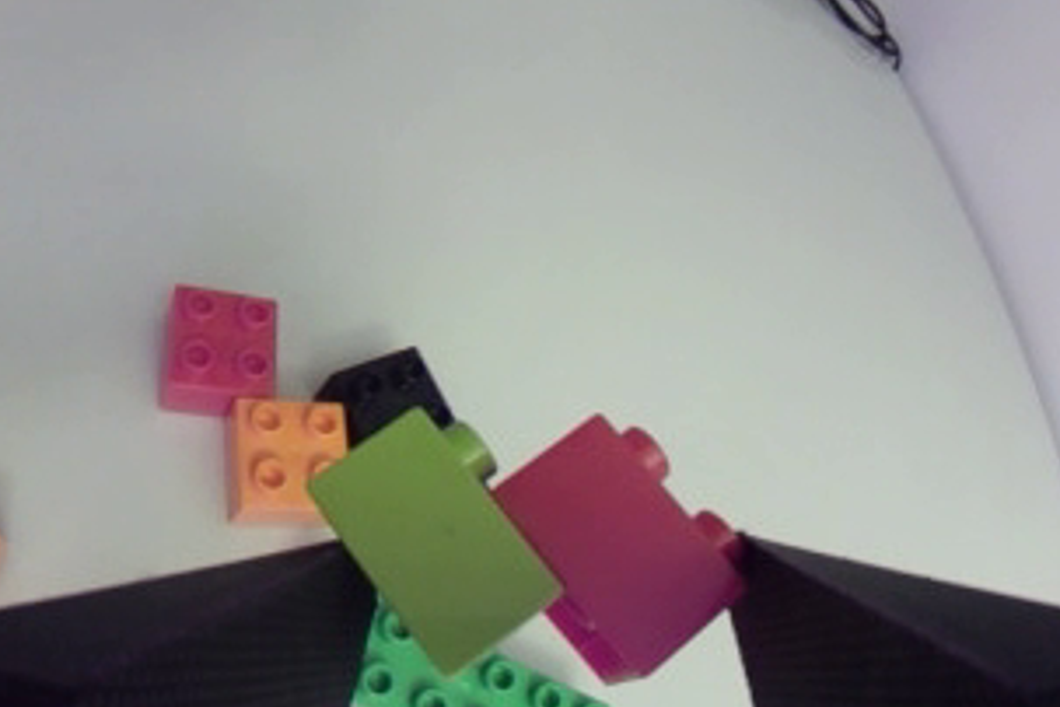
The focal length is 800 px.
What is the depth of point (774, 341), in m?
0.386
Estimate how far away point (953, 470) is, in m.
0.438
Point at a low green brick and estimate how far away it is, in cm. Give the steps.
Pixel: (467, 582)
Edges: (373, 436), (508, 632)
Span in pixels = sqrt((508 - 373)**2 + (632 - 436)**2) = 238 px
Physical span ~ 3.4 cm
Depth = focal length * physical span / span in pixels = 800 * 3.4 / 238 = 11.4 cm
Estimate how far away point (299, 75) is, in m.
0.291
